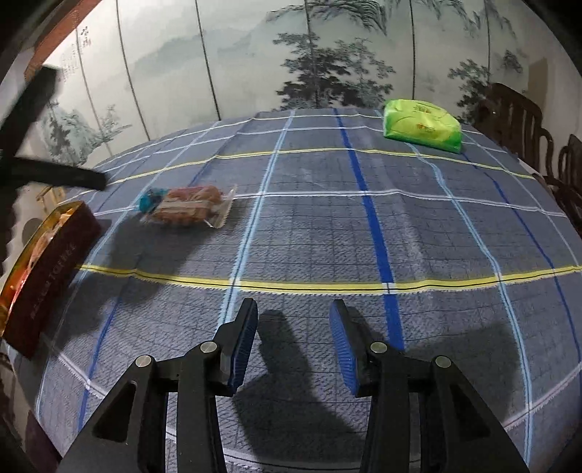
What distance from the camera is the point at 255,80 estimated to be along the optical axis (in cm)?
82.6

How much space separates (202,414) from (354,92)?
1147 mm

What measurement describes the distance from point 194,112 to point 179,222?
1103mm

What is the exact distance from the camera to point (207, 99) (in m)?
0.901

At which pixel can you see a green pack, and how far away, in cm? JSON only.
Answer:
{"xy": [422, 126], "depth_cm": 27.1}

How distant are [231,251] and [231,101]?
1064 millimetres

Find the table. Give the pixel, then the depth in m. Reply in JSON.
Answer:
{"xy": [327, 226], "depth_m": 0.183}

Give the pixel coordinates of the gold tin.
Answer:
(44, 255)

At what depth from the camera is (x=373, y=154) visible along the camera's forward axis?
27.3 cm

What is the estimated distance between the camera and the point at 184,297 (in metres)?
0.149

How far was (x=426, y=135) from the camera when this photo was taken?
27.5cm

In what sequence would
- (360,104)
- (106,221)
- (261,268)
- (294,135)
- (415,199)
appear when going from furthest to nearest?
(360,104), (294,135), (106,221), (415,199), (261,268)

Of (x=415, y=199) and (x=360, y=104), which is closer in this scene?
(x=415, y=199)

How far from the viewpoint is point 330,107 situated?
0.900 m

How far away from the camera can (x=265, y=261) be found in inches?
6.52

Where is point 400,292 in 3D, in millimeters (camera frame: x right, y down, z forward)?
(71, 30, 133)

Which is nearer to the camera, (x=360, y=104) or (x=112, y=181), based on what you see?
(x=112, y=181)

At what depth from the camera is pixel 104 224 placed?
24.6 centimetres

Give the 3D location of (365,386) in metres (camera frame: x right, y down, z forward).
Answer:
(0.026, 0.050, 0.065)

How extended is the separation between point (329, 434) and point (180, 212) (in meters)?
0.213
